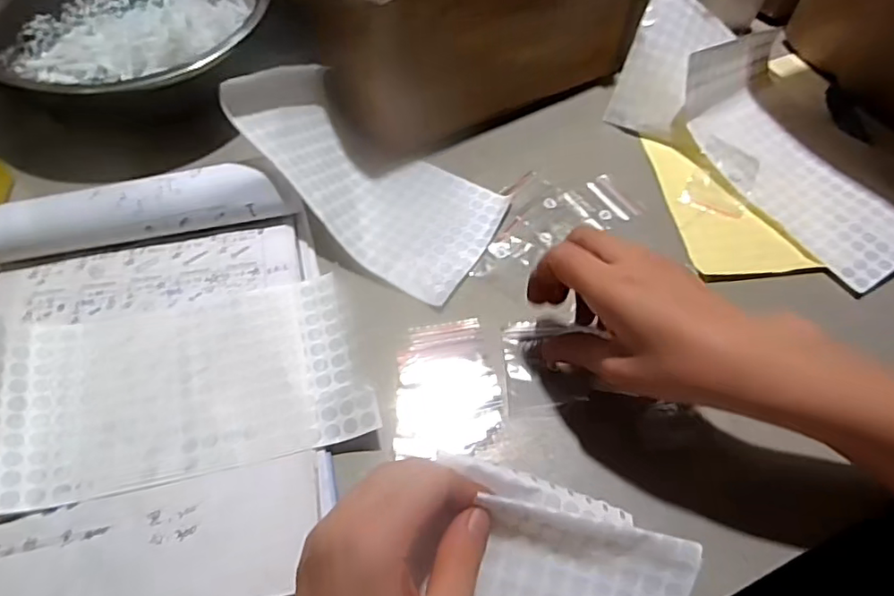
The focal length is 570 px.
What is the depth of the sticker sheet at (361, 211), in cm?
43.2
